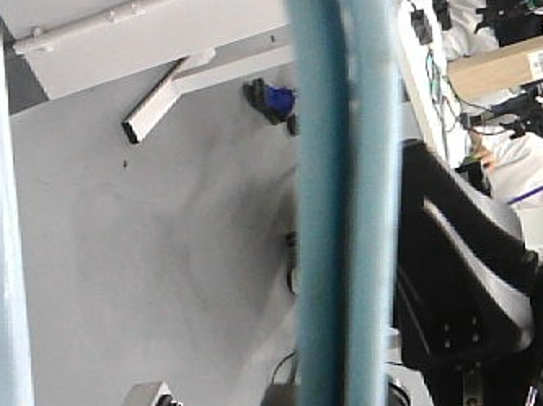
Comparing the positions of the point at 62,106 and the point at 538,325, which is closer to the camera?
the point at 538,325

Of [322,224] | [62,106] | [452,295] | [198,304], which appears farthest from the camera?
[198,304]

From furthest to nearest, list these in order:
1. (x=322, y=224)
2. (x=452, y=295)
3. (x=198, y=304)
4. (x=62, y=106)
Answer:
(x=198, y=304)
(x=62, y=106)
(x=452, y=295)
(x=322, y=224)

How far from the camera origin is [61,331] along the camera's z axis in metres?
1.518

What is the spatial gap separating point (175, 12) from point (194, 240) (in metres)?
0.841

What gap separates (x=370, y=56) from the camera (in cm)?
7.8

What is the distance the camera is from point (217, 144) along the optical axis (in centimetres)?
231.8

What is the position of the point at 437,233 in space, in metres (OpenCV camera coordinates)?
(0.063, 0.012, 0.300)

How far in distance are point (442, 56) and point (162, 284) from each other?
2.952ft

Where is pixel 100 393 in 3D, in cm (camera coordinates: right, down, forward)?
(-33.5, 37.6, 159.4)

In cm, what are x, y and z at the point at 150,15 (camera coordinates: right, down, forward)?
(-19.6, -30.6, 134.8)

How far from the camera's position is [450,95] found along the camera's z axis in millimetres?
2069

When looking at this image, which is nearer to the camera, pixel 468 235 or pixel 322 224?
pixel 322 224

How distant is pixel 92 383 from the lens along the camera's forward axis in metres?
1.578

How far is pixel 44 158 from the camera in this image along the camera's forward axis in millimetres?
1574

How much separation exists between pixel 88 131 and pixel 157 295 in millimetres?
406

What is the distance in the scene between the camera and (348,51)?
78 millimetres

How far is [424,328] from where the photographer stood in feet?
1.040

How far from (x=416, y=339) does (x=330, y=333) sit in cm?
24.6

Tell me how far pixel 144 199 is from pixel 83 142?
0.237 metres

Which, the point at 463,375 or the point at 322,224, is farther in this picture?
the point at 463,375

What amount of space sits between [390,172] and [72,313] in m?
1.545

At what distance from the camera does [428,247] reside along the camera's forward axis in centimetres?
30.4
